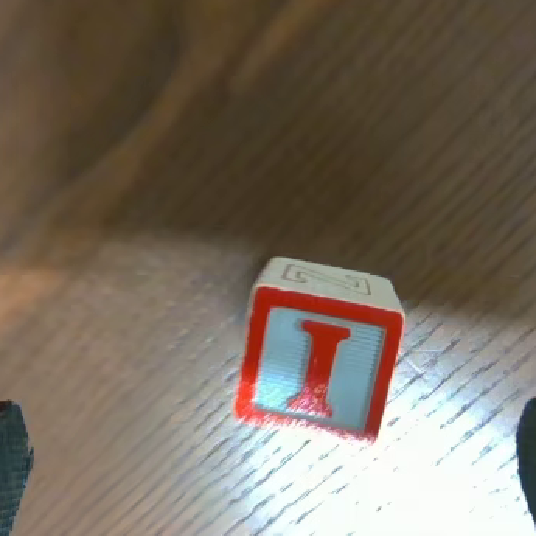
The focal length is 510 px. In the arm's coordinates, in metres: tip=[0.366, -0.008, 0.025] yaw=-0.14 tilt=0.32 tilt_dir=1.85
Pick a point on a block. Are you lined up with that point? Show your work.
Block: pixel (327, 316)
Where the gripper would land: (269, 423)
Offset right in the image ≈ 0.011 m
Offset up in the image ≈ 0.023 m
Image right, in the arm's axes = (cos(yaw), sin(yaw)) = (cos(-0.14), sin(-0.14)) = (0.990, -0.140)
Image up, in the arm's axes = (-sin(yaw), cos(yaw)) = (0.140, 0.990)
Move = offset right · image right + offset up · image up = 0.011 · (0.990, -0.140) + 0.023 · (0.140, 0.990) = (0.014, 0.021) m
Target = tip + move = (0.366, -0.008) + (0.014, 0.021) = (0.380, 0.013) m
Length of the move = √(0.014² + 0.021²) = 0.025 m
Lined up (within 0.02 m)? 0.025 ≥ 0.02, so no
